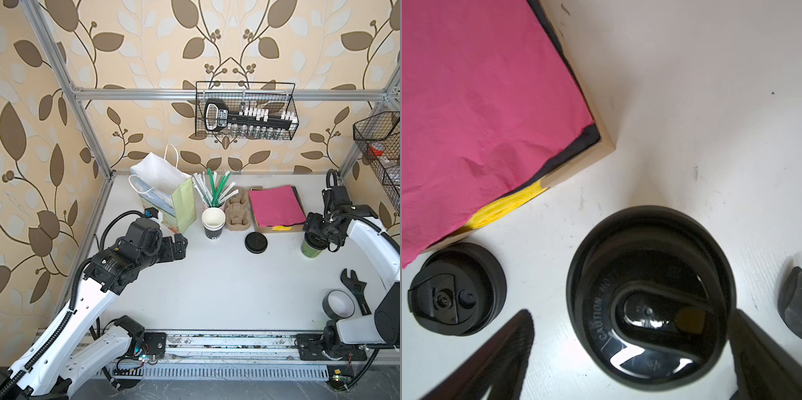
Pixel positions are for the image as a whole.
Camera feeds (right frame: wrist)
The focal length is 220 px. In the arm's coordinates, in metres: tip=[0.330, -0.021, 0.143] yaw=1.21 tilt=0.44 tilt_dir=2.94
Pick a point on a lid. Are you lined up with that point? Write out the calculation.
Lid: pixel (650, 297)
Where the gripper would land: (629, 307)
Gap right in the image ≈ 0.010 m
Gap up in the image ≈ 0.005 m
Image right, in the arm's axes = (cos(yaw), sin(yaw)) = (cos(1.21), sin(1.21)) = (0.353, 0.936)
Image up, in the arm's axes = (-sin(yaw), cos(yaw)) = (-0.936, 0.353)
Move = gap right × image right + gap up × image up = 0.010 × (0.353, 0.936) + 0.005 × (-0.936, 0.353) = (-0.001, 0.011) m
New position = tip + move = (0.330, -0.021) + (-0.001, 0.011) = (0.329, -0.010) m
Distance to move = √((-0.001)² + 0.011²) = 0.011 m
Lined up (within 0.02 m)? 0.011 < 0.02, so yes
